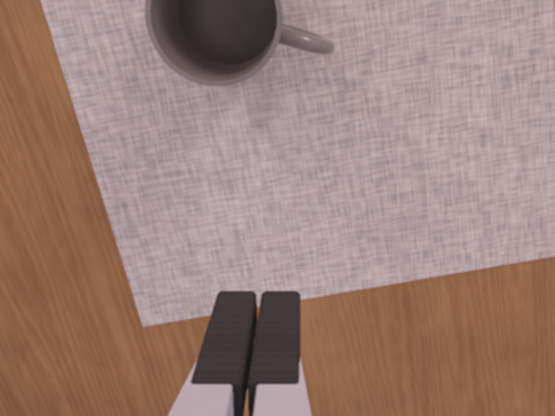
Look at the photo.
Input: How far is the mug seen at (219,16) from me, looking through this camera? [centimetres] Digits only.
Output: 39.2
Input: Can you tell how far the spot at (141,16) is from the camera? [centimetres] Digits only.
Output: 39.7
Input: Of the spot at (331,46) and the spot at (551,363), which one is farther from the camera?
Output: spot at (551,363)
